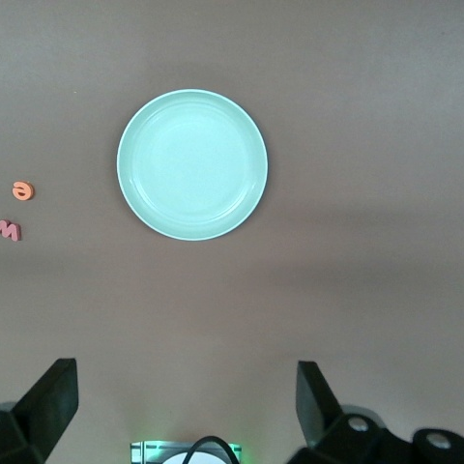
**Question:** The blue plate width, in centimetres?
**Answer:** roughly 19.7 centimeters

